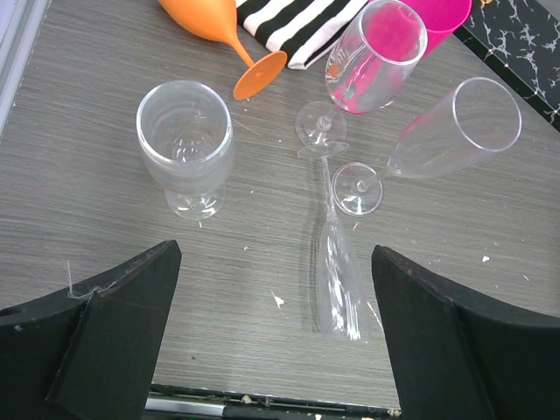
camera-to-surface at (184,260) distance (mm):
370
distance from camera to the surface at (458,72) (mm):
491
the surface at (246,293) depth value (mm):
377
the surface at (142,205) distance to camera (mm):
372
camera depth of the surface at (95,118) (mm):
378
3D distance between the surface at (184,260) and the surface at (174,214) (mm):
51
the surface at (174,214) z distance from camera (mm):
376
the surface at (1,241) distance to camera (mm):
338
